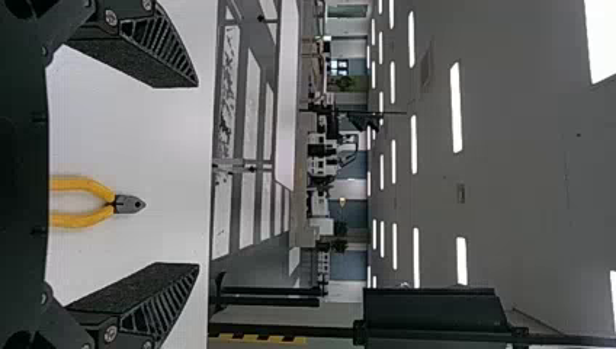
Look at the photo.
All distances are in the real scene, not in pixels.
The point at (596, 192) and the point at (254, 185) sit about 3.20 m from each other.
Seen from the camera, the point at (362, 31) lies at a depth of 10.88 m.
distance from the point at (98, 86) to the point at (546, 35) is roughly 3.28 m
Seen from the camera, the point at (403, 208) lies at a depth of 7.80 m.
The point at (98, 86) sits 0.35 m from the camera.
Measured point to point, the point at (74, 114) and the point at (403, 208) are 7.93 m apart.
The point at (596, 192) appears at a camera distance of 2.05 m.
